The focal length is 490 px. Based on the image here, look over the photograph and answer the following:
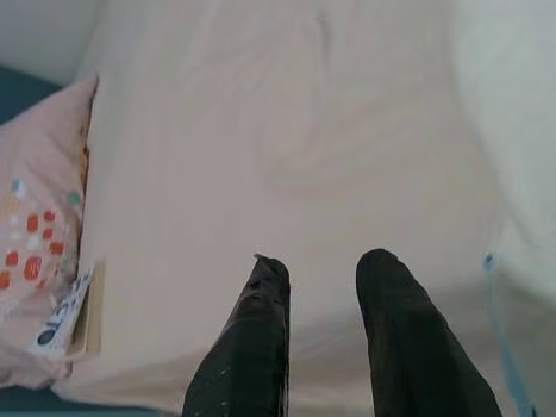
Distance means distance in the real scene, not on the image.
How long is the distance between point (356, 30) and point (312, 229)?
5.38 inches

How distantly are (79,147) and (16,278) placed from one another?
293 mm

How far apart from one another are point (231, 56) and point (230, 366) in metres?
0.475

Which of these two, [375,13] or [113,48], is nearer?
[375,13]

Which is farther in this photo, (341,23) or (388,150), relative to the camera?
(341,23)

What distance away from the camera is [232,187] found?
443 millimetres

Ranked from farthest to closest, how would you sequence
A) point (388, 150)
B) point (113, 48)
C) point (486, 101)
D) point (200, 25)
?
point (113, 48)
point (200, 25)
point (388, 150)
point (486, 101)

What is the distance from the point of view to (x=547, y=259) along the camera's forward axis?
0.588 feet

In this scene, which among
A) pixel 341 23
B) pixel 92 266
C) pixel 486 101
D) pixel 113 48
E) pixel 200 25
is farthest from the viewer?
pixel 113 48

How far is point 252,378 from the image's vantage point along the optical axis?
6.6 centimetres

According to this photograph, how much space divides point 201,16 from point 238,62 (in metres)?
0.166

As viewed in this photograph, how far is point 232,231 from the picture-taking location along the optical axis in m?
0.425

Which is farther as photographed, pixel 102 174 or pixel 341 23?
pixel 102 174

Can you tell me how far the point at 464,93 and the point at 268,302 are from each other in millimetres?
191

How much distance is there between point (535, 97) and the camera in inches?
7.79

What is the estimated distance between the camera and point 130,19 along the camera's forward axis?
91.7 cm

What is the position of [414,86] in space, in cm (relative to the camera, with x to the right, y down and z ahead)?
(7.6, -6.7, 27.1)

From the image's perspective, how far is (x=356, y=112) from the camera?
0.313m

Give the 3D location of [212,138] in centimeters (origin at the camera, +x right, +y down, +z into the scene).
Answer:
(-6.7, -7.2, 50.6)

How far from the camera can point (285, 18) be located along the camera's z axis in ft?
1.390

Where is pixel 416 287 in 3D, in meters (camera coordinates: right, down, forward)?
(0.025, 0.014, 0.087)

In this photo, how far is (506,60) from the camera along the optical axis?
21.5cm
